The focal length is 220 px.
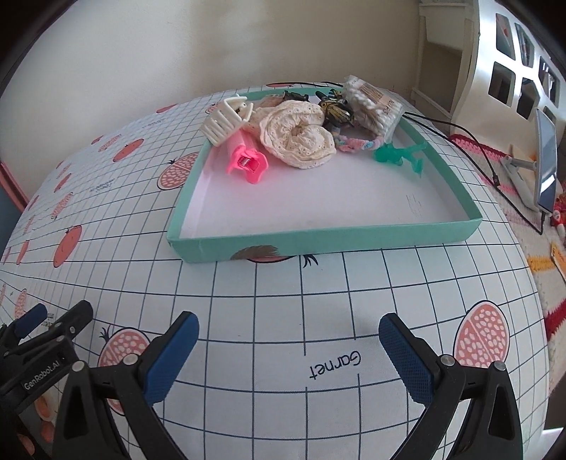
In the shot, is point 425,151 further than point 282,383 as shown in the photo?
Yes

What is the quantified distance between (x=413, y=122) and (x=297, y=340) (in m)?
0.352

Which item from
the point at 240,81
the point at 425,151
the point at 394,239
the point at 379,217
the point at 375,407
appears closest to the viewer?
the point at 375,407

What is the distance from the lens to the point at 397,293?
0.126m

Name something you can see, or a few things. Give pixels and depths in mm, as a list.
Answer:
- table [318,294]: 131 mm
- tray [318,241]: 129 mm

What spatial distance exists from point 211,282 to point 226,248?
28mm

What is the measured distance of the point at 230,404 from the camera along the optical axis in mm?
97

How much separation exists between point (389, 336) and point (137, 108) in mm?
775

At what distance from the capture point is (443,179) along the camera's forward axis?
162mm

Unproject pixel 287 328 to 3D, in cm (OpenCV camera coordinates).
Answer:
(0.0, 4.6, 12.1)

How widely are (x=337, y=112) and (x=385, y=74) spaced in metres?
0.435

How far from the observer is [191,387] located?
101 mm

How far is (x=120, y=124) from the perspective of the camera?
1.532ft

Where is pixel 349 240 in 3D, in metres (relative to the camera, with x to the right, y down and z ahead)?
(0.039, -0.005, 0.131)

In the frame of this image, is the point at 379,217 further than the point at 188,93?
No

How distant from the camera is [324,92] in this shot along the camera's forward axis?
28.0 cm

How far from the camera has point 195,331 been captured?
0.102 meters

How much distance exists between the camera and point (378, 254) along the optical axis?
0.467 ft
